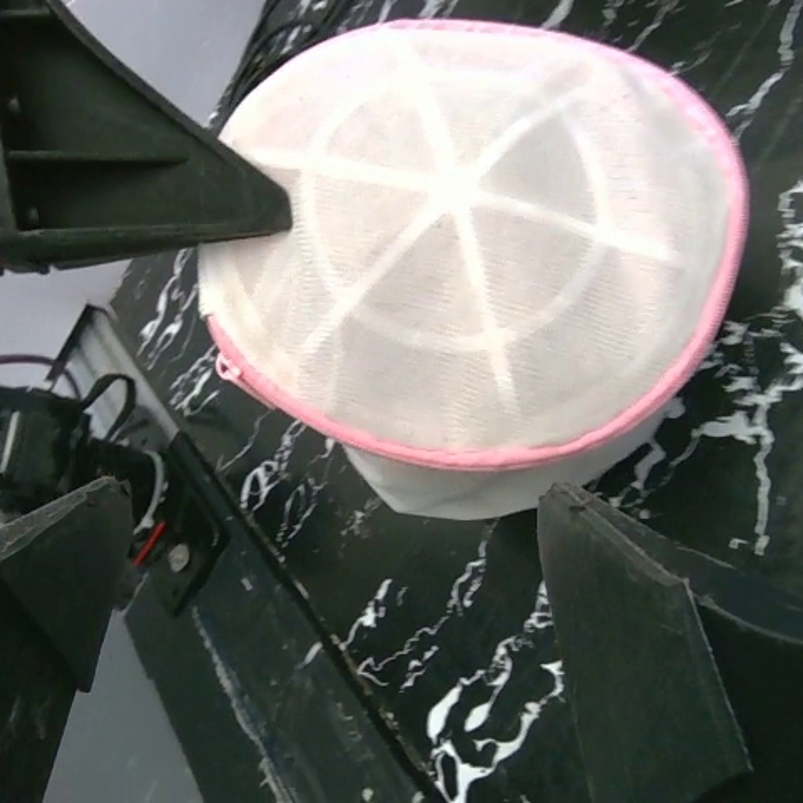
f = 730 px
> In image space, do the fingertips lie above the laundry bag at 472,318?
no
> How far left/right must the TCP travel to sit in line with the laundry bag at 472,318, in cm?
4.0 centimeters to the right
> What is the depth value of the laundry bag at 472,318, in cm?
21.8 centimeters
